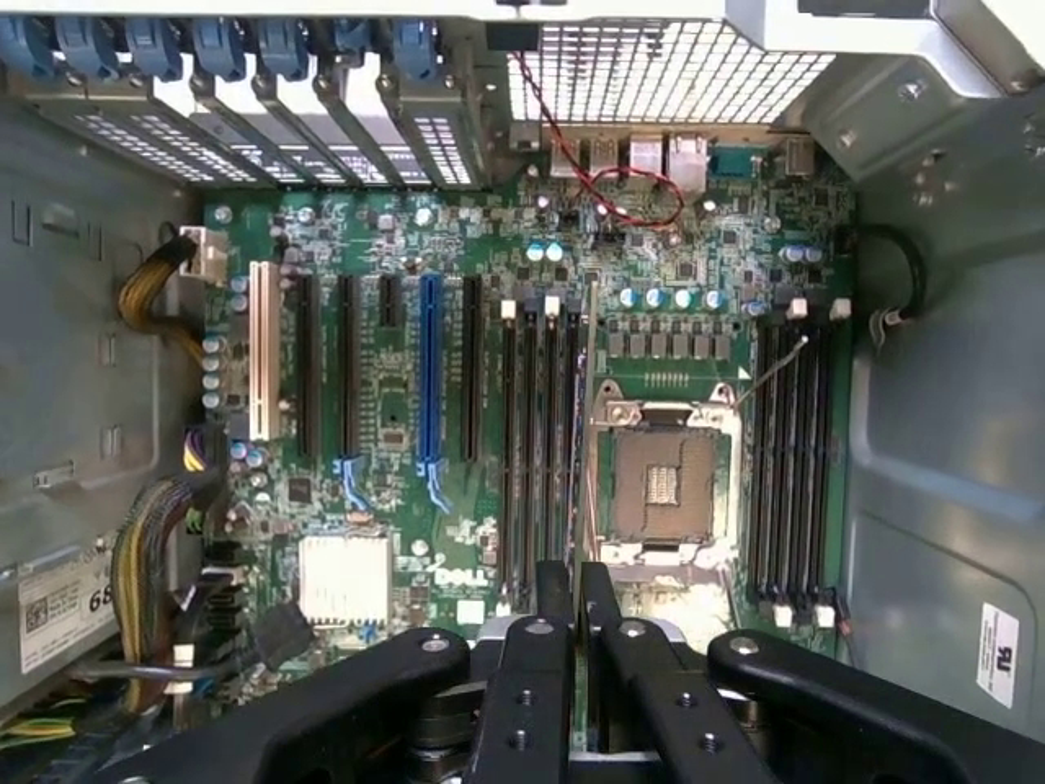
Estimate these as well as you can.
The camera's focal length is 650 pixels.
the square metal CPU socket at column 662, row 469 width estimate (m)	0.05
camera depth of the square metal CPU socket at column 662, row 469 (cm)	32
